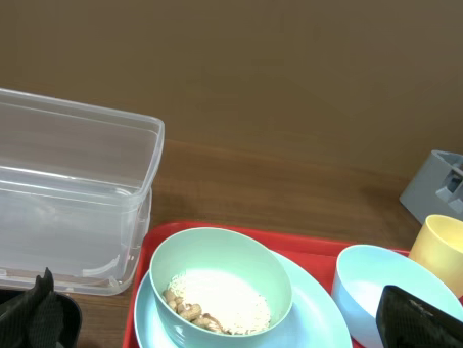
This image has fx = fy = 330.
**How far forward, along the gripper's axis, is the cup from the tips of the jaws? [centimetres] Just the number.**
18.8

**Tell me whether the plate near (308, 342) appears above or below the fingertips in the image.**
below

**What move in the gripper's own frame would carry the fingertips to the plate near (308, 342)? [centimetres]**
right: 7.5, down: 17.0, forward: 12.2

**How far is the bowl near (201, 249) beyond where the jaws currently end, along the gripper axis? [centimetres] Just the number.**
19.2

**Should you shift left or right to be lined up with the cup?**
right

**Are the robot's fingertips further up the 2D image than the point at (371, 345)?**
yes

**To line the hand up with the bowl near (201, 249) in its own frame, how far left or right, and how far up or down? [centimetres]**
left: 1.7, down: 12.6

